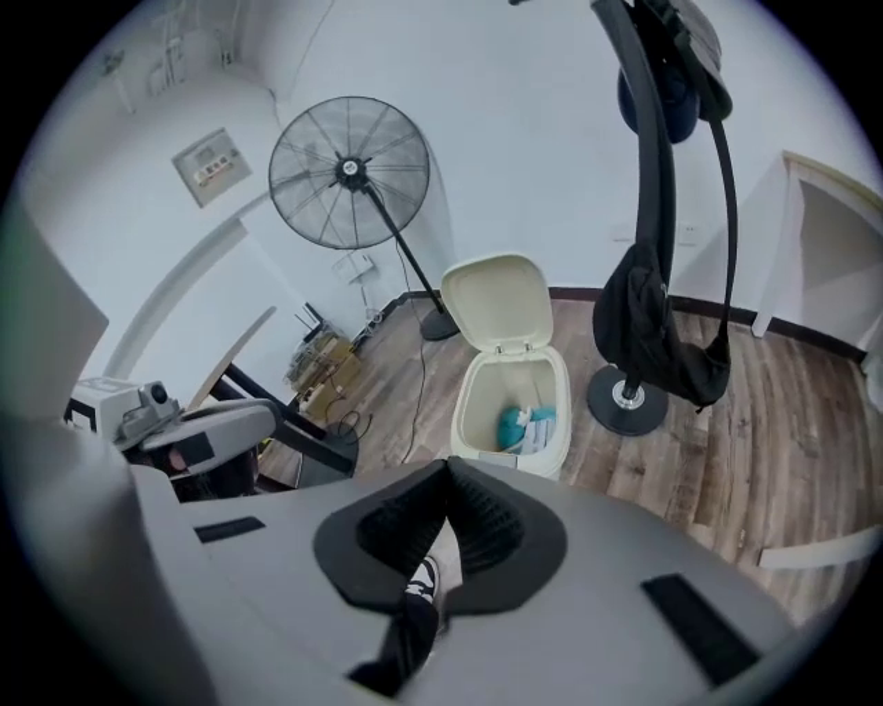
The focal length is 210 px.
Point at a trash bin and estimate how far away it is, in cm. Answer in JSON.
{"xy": [498, 299], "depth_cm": 38.5}
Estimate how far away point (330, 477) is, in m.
1.01
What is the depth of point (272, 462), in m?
1.37
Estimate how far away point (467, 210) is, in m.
1.05
